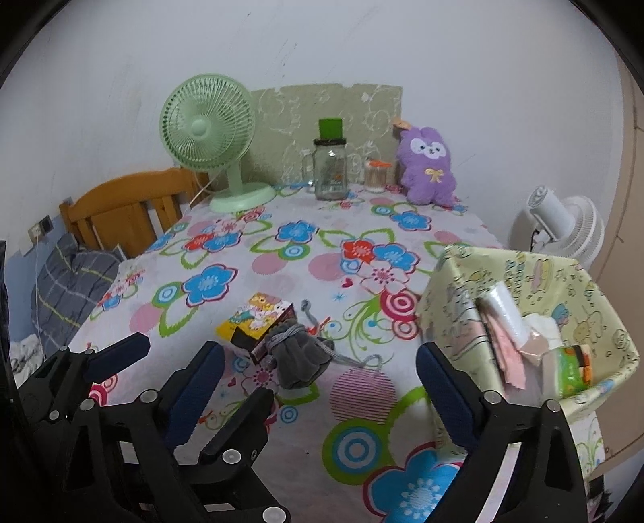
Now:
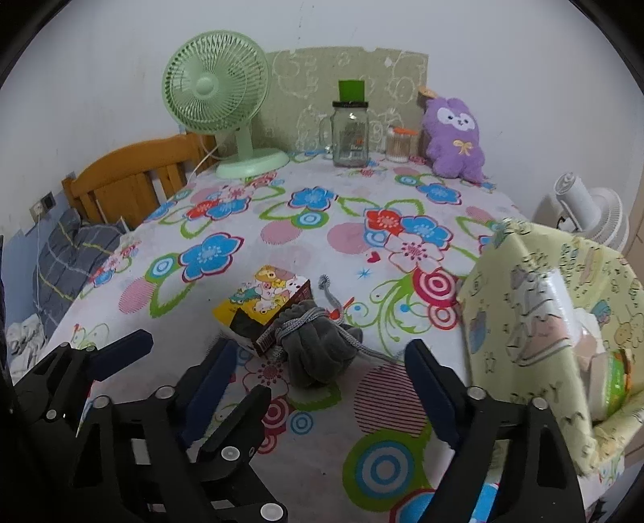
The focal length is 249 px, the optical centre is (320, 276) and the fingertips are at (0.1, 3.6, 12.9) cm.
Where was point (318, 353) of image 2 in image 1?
[300, 359]
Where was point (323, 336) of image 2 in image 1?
[303, 346]
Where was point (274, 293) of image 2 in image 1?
[265, 315]
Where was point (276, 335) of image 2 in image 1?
[267, 346]
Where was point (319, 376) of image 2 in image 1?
[301, 377]
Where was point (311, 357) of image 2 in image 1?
[294, 362]
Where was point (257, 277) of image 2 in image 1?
[250, 302]
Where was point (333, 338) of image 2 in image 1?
[311, 347]
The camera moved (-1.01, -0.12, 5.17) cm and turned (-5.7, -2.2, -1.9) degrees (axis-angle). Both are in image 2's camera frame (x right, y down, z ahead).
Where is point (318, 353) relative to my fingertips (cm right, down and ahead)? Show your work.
Same point in image 1: (300, 359)
Lens distortion: small
Without the rotation = (300, 359) rotated by (5.7, 2.2, 1.9) degrees = (308, 332)
Disparity in y = 332 − 353 = -21 px
Pixels from centre = 332 − 276 = 56 px
Depth = (focal length × move down − pixels from centre × move ahead) ÷ disparity = (249 × (-0.12) − 56 × 5.17) ÷ (-21) = (-29.88 − 289.52) ÷ (-21) = -319.4 ÷ (-21) = 15.2 cm
Right of the camera ≈ -0.1 cm
Down from the camera ≈ 4.9 cm
From the fingertips = (right, down, depth) − fingertips = (-0.1, 4.9, 15.2) − (0.1, 3.6, 12.9) = (-0.2, 1.3, 2.3) cm
Between the fingers? no
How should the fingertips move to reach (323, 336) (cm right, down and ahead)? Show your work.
Same point in image 1: (303, 346)
Lens distortion: too large to triangulate
Depth ≈ 15.5 cm
Right of the camera ≈ 0.2 cm
Down from the camera ≈ 3.9 cm
From the fingertips = (right, down, depth) − fingertips = (0.2, 3.9, 15.5) − (0.1, 3.6, 12.9) = (0.1, 0.3, 2.6) cm
Between the fingers? no
